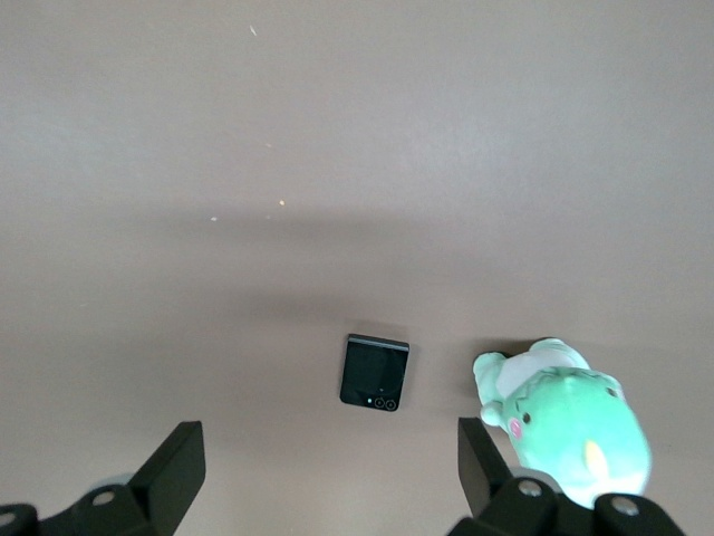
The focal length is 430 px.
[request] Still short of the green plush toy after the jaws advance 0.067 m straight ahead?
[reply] yes
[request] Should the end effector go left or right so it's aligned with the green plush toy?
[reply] right
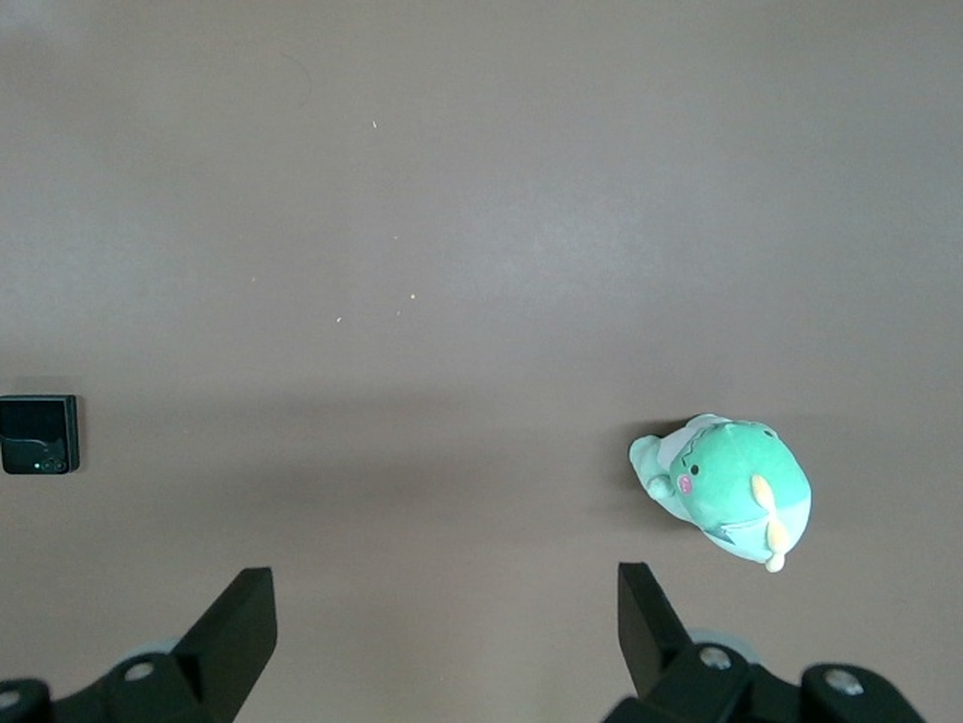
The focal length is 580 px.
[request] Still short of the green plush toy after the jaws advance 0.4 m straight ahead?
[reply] no
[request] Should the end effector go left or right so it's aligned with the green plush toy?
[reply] right
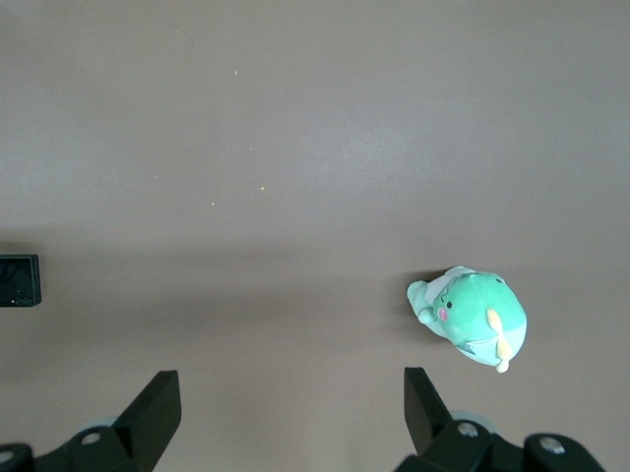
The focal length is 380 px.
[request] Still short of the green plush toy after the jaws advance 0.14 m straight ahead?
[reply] yes
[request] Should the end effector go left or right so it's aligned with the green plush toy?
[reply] right
